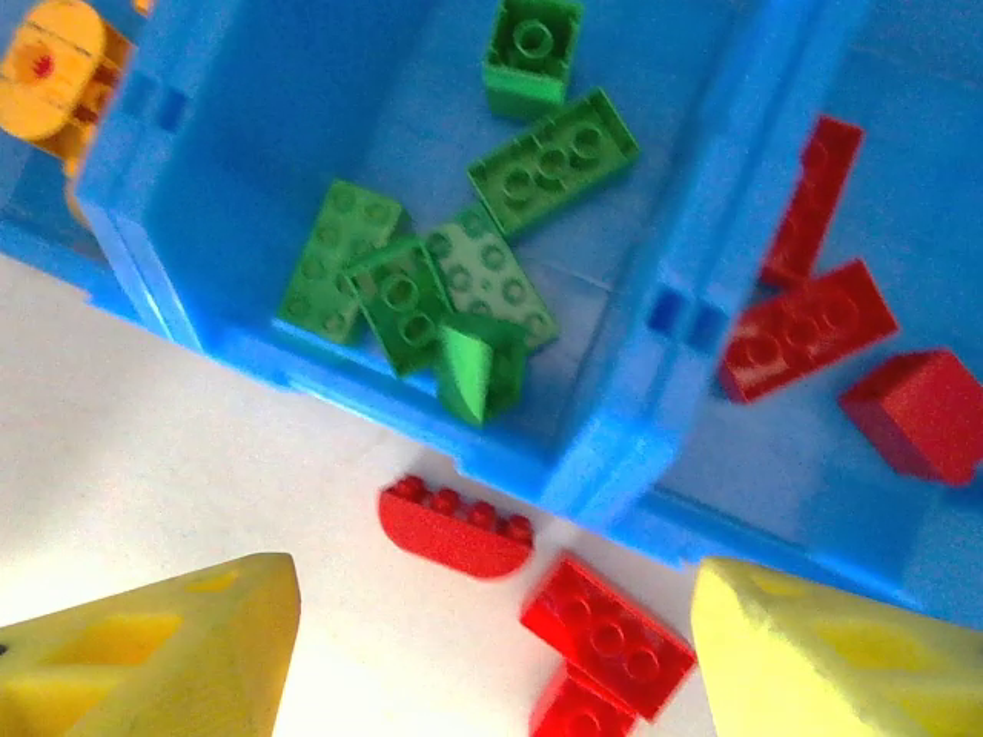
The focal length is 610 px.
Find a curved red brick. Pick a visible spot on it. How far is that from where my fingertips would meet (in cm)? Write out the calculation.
Where the fingertips would meet: at (497, 584), depth ≈ 9.4 cm
Curved red brick: at (453, 528), depth ≈ 23.0 cm
Ahead = object depth − fingertip depth = 23.0 − 9.4 = 13.6 cm
Right of the fingertips ≈ -1.5 cm
Down from the fingertips ≈ 2.8 cm
Straight-line distance = √(ahead² + right² + down²) = √(13.6² + (-1.5)² + 2.8²) = 14.0 cm
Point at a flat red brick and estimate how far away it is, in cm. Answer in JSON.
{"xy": [607, 637], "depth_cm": 23.4}
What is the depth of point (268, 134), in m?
0.19
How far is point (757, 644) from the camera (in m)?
0.07
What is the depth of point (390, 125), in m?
0.27
